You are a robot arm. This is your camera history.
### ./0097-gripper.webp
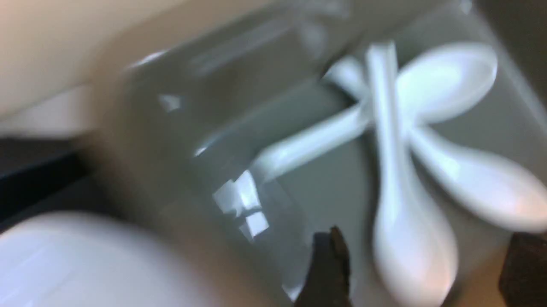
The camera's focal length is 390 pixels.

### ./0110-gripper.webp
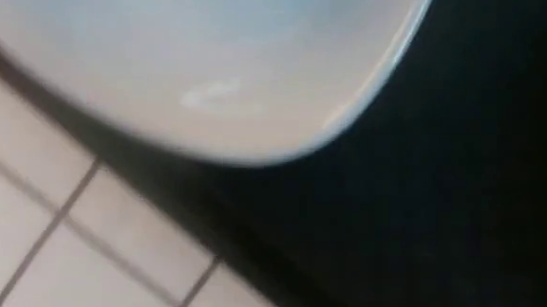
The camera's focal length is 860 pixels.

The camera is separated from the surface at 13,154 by 28.9 cm.
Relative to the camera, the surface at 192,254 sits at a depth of 28.3 cm.
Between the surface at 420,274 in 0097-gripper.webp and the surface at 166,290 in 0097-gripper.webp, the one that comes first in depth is the surface at 166,290 in 0097-gripper.webp.
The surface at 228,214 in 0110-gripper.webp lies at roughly 27.5 cm from the camera.
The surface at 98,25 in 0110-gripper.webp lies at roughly 26.5 cm from the camera.
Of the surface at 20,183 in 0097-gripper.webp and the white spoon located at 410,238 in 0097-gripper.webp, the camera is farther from the white spoon located at 410,238 in 0097-gripper.webp.
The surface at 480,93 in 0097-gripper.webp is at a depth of 26.3 cm.
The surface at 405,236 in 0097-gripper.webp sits 23.6 cm from the camera.
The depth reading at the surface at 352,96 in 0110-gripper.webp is 24.5 cm.
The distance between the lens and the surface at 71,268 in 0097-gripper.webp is 19.2 cm.
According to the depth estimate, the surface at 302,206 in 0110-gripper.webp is 27.0 cm from the camera.
